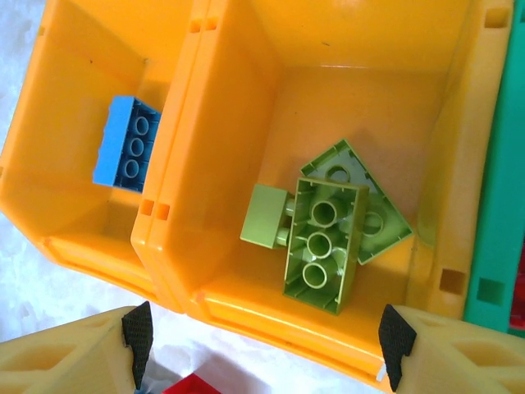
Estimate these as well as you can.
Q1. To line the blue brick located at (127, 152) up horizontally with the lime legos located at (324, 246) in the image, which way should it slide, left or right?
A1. right

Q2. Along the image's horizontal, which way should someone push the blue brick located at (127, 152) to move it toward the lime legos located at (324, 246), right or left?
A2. right

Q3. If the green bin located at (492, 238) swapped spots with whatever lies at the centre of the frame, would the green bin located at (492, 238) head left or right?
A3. left

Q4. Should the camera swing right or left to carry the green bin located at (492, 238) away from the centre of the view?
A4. left

